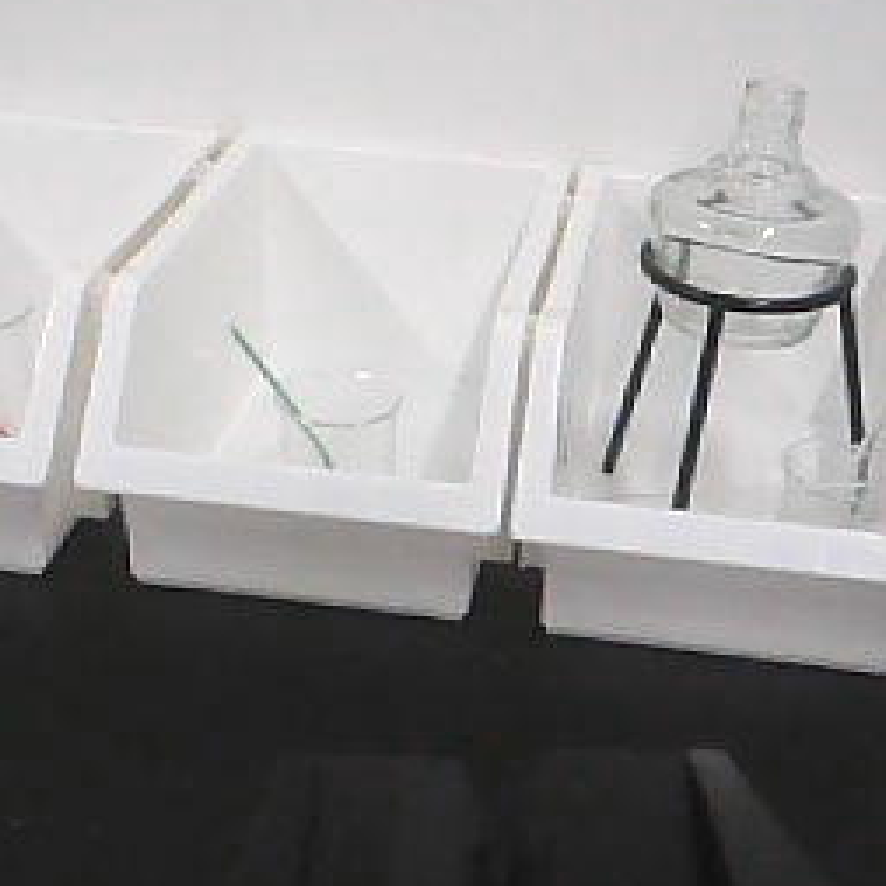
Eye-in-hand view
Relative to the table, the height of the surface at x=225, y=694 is 0.0 inches.
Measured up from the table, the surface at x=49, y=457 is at 2.4 inches.
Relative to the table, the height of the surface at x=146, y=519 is 1.3 inches.
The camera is 14.2 inches above the table.
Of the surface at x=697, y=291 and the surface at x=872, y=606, the surface at x=697, y=291 is higher.
